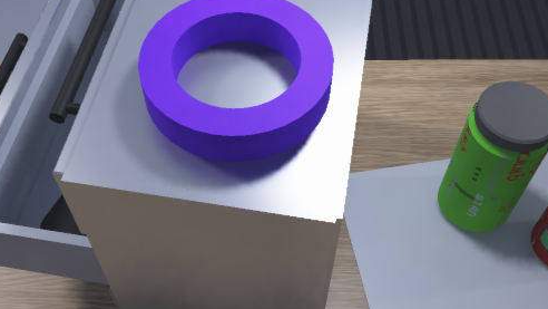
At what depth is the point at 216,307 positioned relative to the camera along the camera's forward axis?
483 mm

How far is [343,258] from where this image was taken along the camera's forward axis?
0.631 meters

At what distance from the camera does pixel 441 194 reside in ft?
2.127

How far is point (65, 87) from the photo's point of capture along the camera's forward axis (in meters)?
0.465

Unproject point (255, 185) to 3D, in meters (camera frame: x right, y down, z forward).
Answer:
(-0.010, 0.018, 0.372)

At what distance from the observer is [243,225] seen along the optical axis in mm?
378

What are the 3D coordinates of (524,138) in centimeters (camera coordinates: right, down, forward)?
(19.6, -1.2, 53.2)

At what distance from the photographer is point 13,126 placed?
1.733 feet

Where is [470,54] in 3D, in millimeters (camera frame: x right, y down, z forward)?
(563, -285, 1959)

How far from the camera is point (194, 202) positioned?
36.7 cm

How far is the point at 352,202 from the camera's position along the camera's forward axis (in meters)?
0.665

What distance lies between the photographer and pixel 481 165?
1.859 feet
